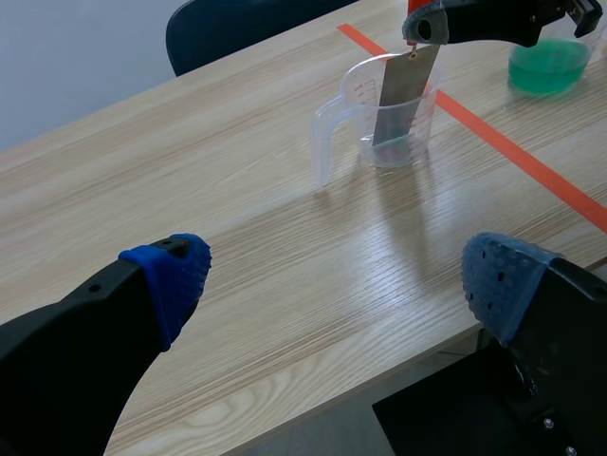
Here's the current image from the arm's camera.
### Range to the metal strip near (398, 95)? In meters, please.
Approx. 0.34 m.

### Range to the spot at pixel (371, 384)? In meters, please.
Approx. 0.27 m.

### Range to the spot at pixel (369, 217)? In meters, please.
Approx. 0.36 m.

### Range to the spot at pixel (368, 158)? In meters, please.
Approx. 0.39 m.

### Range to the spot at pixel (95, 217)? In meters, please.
Approx. 0.45 m.

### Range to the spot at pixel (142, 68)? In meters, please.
Approx. 0.92 m.

